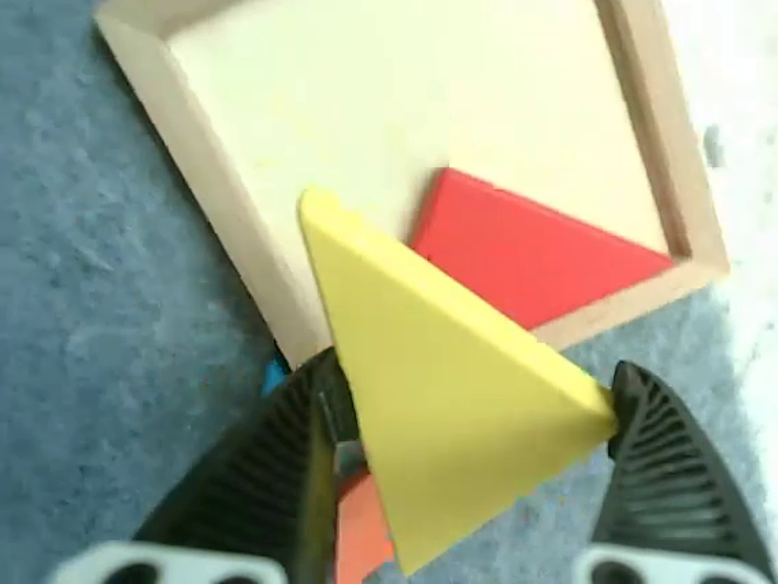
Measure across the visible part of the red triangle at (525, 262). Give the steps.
Physical span ≈ 5.5 cm
Edge pixels: (419, 220), (606, 295)
Span in pixels = √((606 − 419)² + (295 − 220)²) = 201 px
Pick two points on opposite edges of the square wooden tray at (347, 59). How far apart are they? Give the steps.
Physical span ≈ 12.1 cm
Edge pixels: (195, 195), (674, 66)
Span in pixels = √((674 − 195)² + (195 − 66)²) = 496 px
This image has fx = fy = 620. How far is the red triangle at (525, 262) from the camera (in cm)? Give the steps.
Distance = focal length × physical span ÷ span in pixels = 620 × 5.5 ÷ 201 = 17.0 cm
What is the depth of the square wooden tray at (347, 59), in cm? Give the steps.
Distance = focal length × physical span ÷ span in pixels = 620 × 12.1 ÷ 496 = 15.1 cm
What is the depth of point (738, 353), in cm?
19.0
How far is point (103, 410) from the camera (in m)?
0.171
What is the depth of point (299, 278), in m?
0.166
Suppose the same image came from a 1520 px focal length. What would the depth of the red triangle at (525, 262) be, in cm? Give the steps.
Distance = focal length × physical span ÷ span in pixels = 1520 × 5.5 ÷ 201 = 41.6 cm
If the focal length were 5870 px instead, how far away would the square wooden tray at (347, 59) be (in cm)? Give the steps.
Distance = focal length × physical span ÷ span in pixels = 5870 × 12.1 ÷ 496 = 143.2 cm
